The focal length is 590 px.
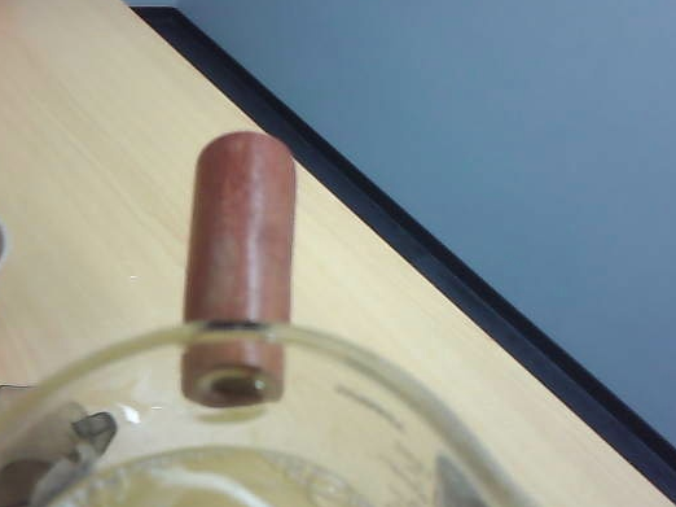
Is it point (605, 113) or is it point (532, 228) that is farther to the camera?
point (532, 228)

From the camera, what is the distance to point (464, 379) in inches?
19.70

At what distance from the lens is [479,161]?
1668 mm

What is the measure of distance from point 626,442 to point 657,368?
0.723 feet

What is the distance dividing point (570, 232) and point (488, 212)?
0.238 m

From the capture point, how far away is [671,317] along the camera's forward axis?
4.746 ft

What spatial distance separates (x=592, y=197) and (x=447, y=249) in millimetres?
485

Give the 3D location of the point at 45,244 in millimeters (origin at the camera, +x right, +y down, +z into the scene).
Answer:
(-219, -7, 440)

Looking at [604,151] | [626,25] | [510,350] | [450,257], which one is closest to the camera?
[626,25]

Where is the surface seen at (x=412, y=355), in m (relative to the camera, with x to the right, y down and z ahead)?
(0.062, 0.086, 0.498)

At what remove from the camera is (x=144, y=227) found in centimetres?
48.9

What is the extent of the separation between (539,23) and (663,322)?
0.784 meters

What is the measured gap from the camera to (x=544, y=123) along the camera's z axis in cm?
150.1

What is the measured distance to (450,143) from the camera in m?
1.716

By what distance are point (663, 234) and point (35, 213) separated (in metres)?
1.366

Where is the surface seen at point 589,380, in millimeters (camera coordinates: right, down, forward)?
(689, 347, 1651)

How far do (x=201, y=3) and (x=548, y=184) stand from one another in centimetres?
154.3

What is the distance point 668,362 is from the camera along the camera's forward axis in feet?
4.866

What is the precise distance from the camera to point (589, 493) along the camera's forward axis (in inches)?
18.23

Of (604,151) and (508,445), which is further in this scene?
(604,151)

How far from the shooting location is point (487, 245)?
1.746 metres

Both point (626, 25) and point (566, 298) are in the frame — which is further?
point (566, 298)

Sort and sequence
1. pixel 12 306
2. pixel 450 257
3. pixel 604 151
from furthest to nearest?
pixel 450 257, pixel 604 151, pixel 12 306
